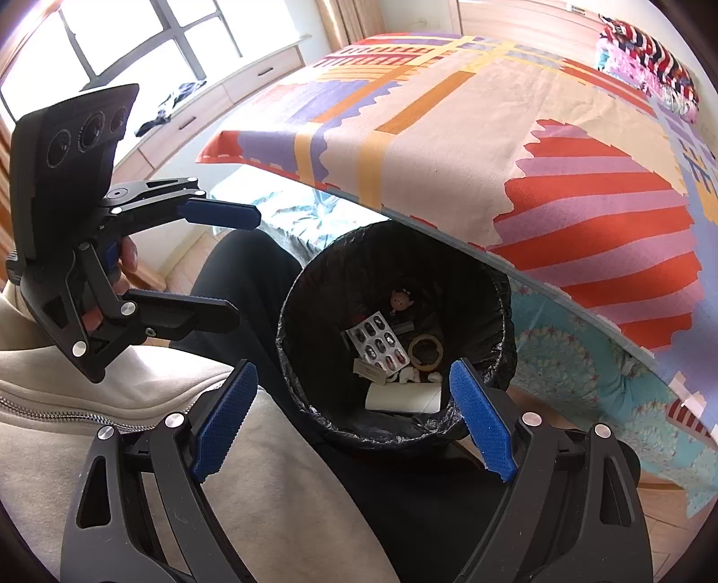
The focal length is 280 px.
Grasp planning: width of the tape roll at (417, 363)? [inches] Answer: 2.0 inches
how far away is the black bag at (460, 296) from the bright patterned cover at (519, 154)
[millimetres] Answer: 182 millimetres
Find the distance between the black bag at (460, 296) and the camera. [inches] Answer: 12.2 inches
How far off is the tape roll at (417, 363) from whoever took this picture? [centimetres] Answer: 36.0 centimetres
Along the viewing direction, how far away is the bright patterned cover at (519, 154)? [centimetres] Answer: 16.3 centimetres
